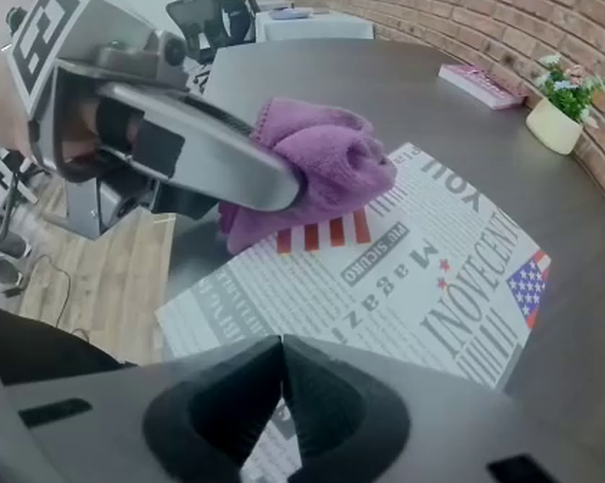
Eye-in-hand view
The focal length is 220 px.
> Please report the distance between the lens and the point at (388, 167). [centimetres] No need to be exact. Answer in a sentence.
Along the camera's viewing axis, the point at (388, 167) is 12 centimetres out.
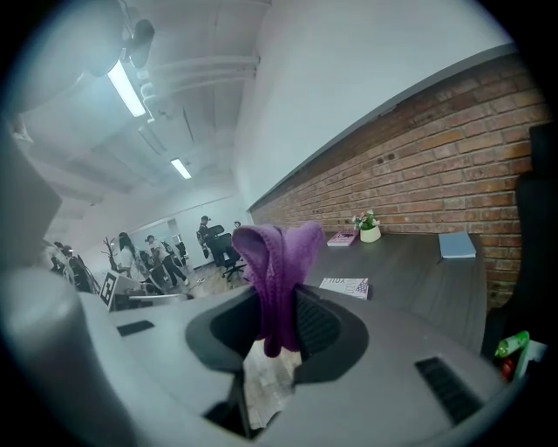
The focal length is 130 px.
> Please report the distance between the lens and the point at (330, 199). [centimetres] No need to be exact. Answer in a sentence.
Along the camera's viewing axis, the point at (330, 199) is 109 centimetres out.
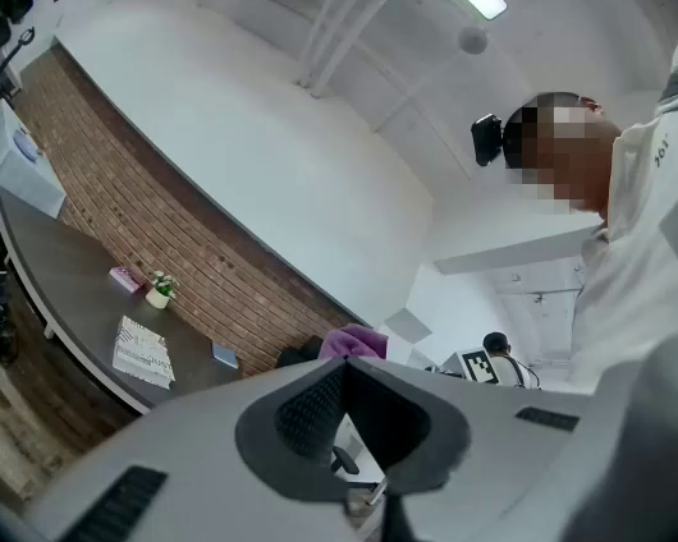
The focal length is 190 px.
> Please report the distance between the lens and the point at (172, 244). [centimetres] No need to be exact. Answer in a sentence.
Along the camera's viewing axis, the point at (172, 244) is 97 centimetres out.
